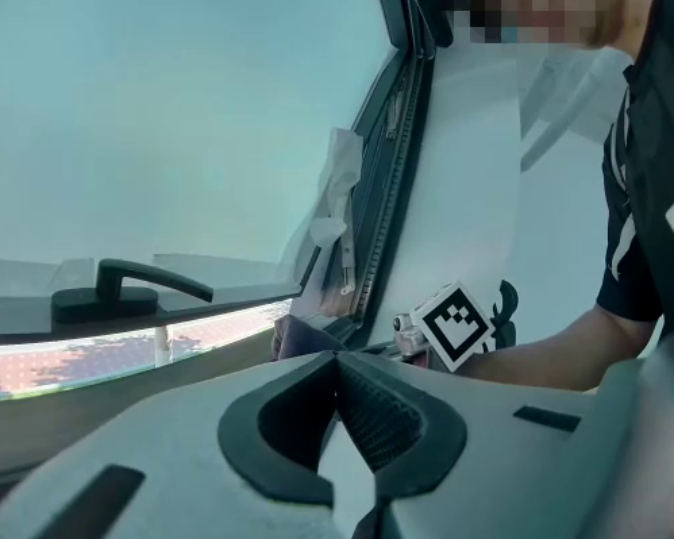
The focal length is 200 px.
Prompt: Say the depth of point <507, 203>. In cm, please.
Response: I'd estimate 37.9cm.

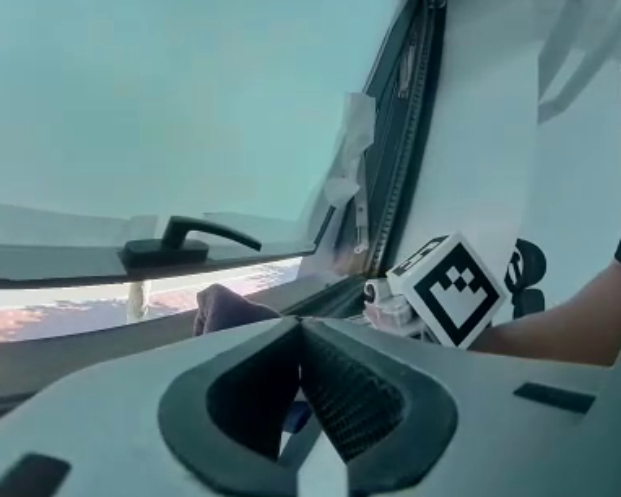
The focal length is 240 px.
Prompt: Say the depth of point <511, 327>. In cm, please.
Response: I'd estimate 18.3cm.

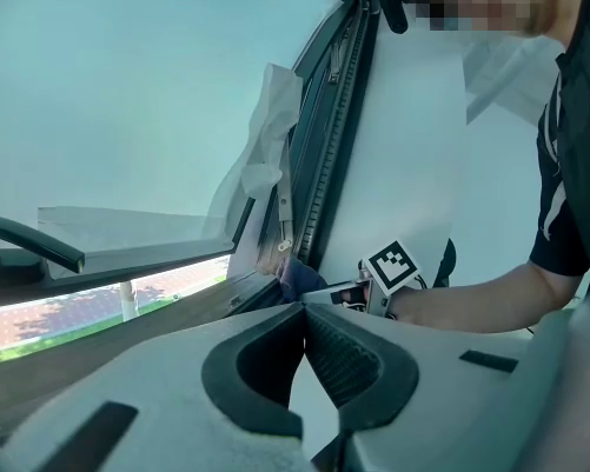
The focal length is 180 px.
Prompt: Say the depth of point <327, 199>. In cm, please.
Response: I'd estimate 35.7cm.

